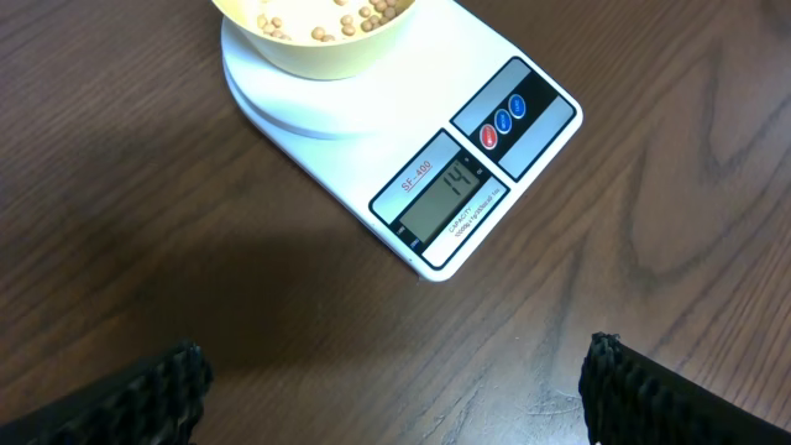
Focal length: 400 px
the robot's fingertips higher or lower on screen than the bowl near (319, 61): Lower.
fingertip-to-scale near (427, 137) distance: 0.167 m.
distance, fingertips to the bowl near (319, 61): 0.170 m.
